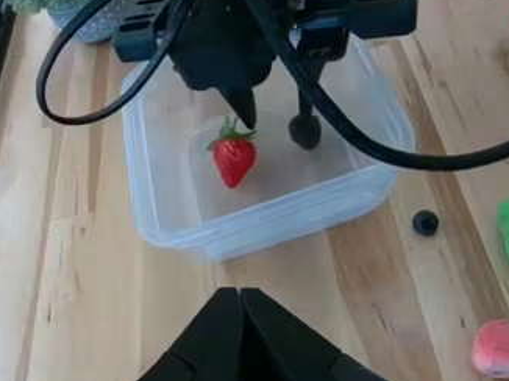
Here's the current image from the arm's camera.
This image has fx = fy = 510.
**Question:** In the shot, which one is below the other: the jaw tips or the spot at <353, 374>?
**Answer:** The spot at <353, 374>.

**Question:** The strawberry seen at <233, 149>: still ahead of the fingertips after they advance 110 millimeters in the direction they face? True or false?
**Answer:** true

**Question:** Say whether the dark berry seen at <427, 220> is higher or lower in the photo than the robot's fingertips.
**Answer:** Higher.

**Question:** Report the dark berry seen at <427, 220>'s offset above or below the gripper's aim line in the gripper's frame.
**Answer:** Down 47 millimeters.

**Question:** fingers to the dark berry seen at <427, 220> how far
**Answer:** About 238 millimeters.

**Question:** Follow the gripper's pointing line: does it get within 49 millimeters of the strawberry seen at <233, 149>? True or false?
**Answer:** true

